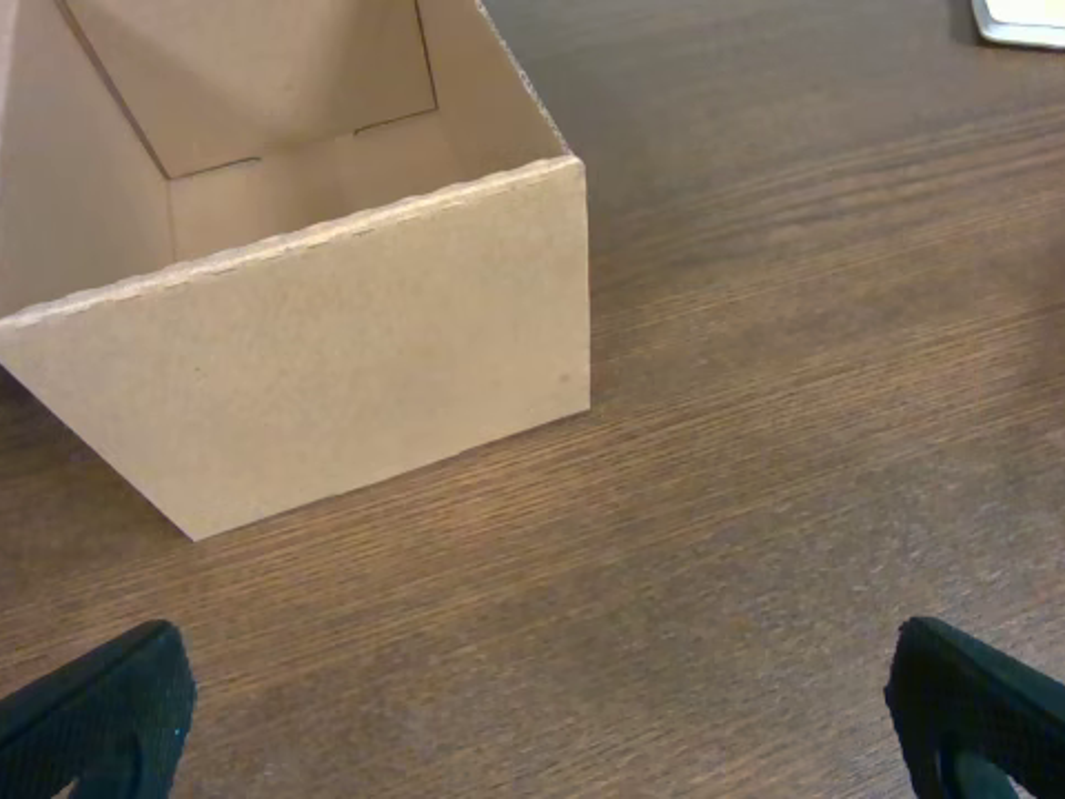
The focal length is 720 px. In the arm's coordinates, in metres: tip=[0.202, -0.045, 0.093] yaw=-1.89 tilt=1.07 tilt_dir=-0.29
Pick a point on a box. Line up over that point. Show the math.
Box: pixel (229, 203)
Going straight down, the gripper lands at: (563, 776)
Offset right in the picture ≈ -0.146 m
Offset up in the picture ≈ 0.224 m
Picture right, in the arm's axes = (cos(yaw), sin(yaw)) = (cos(-1.89), sin(-1.89)) = (-0.314, -0.949)
Picture up, in the arm's axes = (-sin(yaw), cos(yaw)) = (0.949, -0.314)
Move = offset right · picture right + offset up · picture up = -0.146 · (-0.314, -0.949) + 0.224 · (0.949, -0.314) = (0.258, 0.068) m
New position = tip + move = (0.202, -0.045) + (0.258, 0.068) = (0.460, 0.023) m
Distance to move = √(0.258² + 0.068²) = 0.267 m
Lined up before the move (within 0.02 m)? 0.267 ≥ 0.02, so no
